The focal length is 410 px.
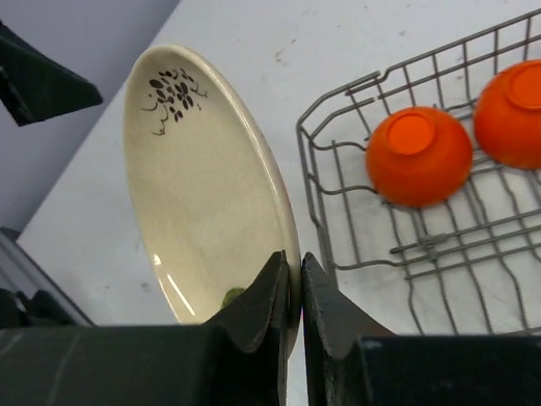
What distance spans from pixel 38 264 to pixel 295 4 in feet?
1.902

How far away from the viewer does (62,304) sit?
60.0 centimetres

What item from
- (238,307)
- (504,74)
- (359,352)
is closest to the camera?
(359,352)

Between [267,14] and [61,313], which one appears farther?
[267,14]

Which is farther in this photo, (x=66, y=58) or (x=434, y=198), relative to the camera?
(x=66, y=58)

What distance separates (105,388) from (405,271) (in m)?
0.400

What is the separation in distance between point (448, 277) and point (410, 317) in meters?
0.052

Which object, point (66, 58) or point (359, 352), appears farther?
point (66, 58)

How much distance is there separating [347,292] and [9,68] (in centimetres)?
34.1

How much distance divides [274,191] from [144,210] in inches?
5.18

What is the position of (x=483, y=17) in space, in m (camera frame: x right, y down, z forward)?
(0.257, -0.224, 0.471)

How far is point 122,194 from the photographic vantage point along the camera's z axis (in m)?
0.645

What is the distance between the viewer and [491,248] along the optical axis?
37.1 cm

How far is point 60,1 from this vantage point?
2.219 feet

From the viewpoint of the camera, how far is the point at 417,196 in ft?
1.295

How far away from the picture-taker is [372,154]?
417 mm

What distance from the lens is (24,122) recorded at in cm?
28.3

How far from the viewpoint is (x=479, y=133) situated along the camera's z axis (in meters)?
0.393

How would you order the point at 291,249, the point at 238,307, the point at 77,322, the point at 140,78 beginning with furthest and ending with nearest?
the point at 77,322 > the point at 140,78 > the point at 291,249 > the point at 238,307

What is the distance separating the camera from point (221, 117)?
0.172 m

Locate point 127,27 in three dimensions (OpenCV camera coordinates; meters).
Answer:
(-0.264, -0.325, 0.768)

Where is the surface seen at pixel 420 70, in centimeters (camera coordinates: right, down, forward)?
(18.2, -16.2, 48.5)

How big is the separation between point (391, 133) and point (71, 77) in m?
0.278
